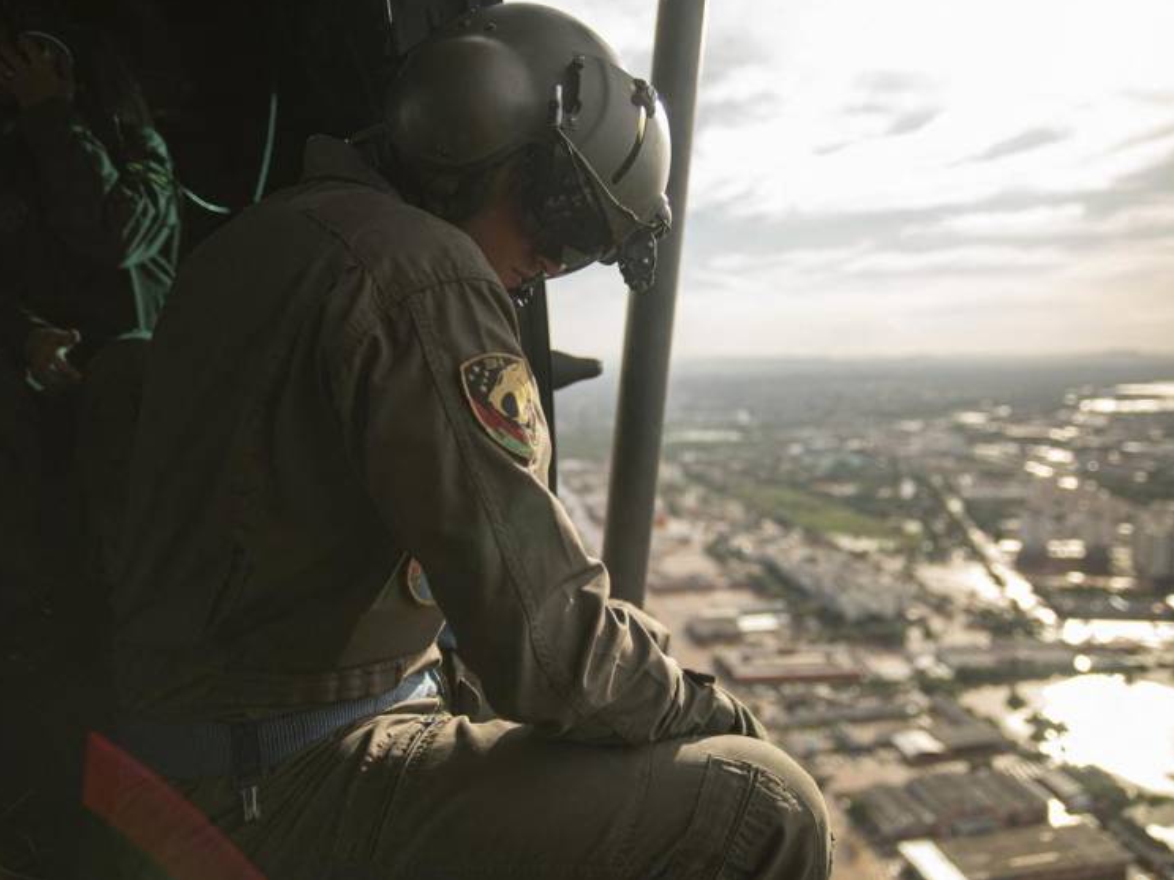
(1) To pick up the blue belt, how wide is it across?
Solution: Close to 2.3 inches.
